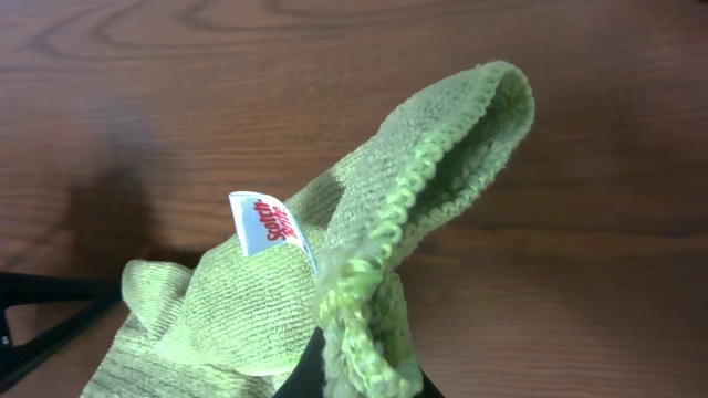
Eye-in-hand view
(1) Could you estimate how far pixel (554, 360) is from the camera? (Unit: centimeters)
Solution: 19.4
(2) Pixel (368, 368) is how far from the camera? (Unit: centimeters)
Solution: 6.0
(3) If you measured straight from pixel (152, 173) to pixel (257, 169) with a ruler, what would you get? (Unit: centimeters)
Solution: 9.8
